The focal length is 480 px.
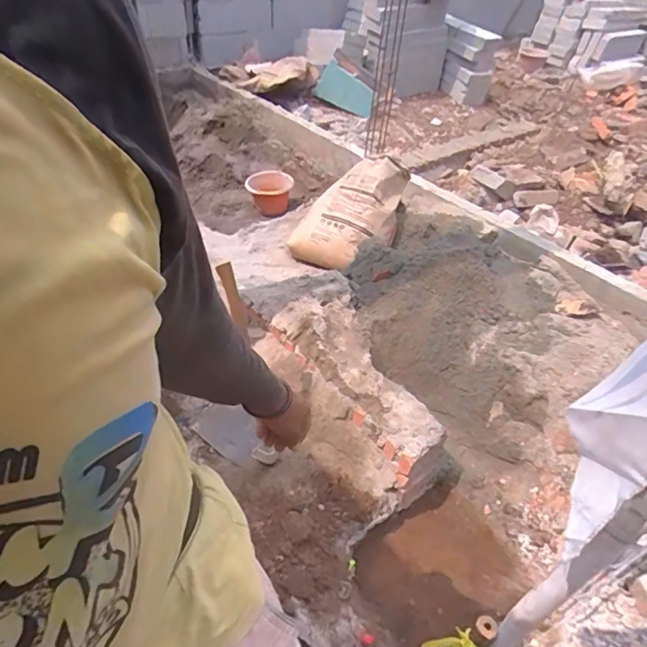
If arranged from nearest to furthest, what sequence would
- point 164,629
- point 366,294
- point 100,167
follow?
point 100,167, point 164,629, point 366,294

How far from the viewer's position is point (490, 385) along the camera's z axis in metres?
1.596

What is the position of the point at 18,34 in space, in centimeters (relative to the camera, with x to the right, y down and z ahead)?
(-9.8, -9.3, 15.6)

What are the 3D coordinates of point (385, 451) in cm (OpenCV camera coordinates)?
(17.9, 36.8, 139.2)

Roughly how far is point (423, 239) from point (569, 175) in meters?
1.035

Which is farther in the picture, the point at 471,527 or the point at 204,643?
the point at 471,527

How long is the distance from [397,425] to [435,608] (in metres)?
0.526

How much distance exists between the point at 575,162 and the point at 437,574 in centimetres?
216.3

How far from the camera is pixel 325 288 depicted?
1695 millimetres

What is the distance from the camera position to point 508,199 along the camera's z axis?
2.338 meters

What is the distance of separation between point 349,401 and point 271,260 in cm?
72.2

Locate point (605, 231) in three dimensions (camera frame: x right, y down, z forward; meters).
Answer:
(1.316, -0.431, 2.253)

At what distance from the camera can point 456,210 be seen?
6.712ft

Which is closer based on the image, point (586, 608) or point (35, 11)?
point (35, 11)

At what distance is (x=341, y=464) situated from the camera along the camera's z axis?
4.716 ft

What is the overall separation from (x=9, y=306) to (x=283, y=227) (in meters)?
2.038

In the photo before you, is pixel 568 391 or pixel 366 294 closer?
pixel 568 391

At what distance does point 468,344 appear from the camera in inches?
65.81

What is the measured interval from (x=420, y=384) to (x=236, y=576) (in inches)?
52.30

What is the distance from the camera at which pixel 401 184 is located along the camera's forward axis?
192.0cm

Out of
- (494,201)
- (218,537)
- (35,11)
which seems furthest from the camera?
(494,201)

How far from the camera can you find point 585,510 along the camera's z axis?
1.195 feet

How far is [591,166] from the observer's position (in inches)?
96.14
